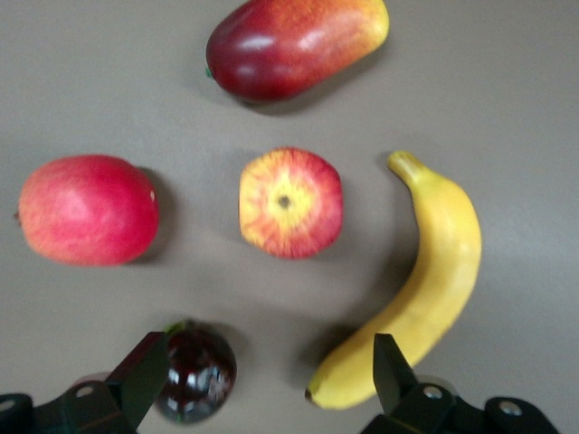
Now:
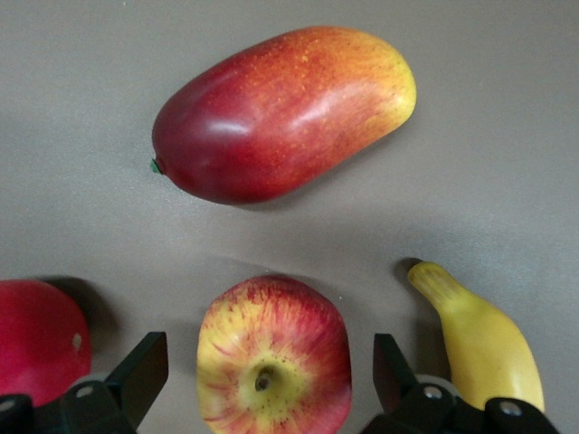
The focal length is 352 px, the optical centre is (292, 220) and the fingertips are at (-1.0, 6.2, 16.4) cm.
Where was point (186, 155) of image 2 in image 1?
[232, 59]
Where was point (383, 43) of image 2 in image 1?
out of view
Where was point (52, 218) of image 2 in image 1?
[128, 122]
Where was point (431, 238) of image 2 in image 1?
[404, 136]
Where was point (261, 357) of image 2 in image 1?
[282, 184]
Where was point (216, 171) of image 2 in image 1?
[251, 71]
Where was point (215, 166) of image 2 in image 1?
[251, 67]
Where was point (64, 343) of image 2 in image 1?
[145, 193]
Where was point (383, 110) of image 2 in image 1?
[364, 30]
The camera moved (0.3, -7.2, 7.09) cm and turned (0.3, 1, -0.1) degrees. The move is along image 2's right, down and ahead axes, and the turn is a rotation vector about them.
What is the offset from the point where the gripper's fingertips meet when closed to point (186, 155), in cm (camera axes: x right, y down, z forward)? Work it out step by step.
In image 1: (232, 59)
Lens distortion: small
Corrected for the turn = (232, 59) rotated by (-0.3, -1, 0.1) degrees = (226, 61)
Disparity in y = 61 − 155 = -94 px
Pixels from centre = 61 − 220 = -159 px
Depth = (focal length × move down − pixels from centre × move ahead) / disparity = (352 × (-7.2) − (-159) × 7.09) / (-94) = (-2534.4 − (-1127.31)) / (-94) = -1407.09 / (-94) = 15.0 cm
Right of the camera = (x − centre x) × depth / focal length = (186 − 292) × 15.0 / 352 = -4.5 cm
Down from the camera = (y − centre y) × depth / focal length = (155 − 220) × 15.0 / 352 = -2.8 cm
From the fingertips = (right, down, depth) − fingertips = (-4.5, -2.8, 15.0) − (-1.0, 6.2, 16.4) = (-3.5, -9.0, -1.4) cm
If I closed now, would that point be between the fingertips? no
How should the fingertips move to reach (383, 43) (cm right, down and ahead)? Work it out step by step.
In image 1: out of view, so can't triangulate
Depth by eye ≈ 15.1 cm
Right of the camera = (x − centre x) × depth / focal length = (383 − 292) × 15.1 / 352 = 3.9 cm
Down from the camera = (y − centre y) × depth / focal length = (43 − 220) × 15.1 / 352 = -7.6 cm
From the fingertips = (right, down, depth) − fingertips = (3.9, -7.6, 15.1) − (-1.0, 6.2, 16.4) = (4.9, -13.8, -1.3) cm
If I closed now, would that point be between the fingertips? no
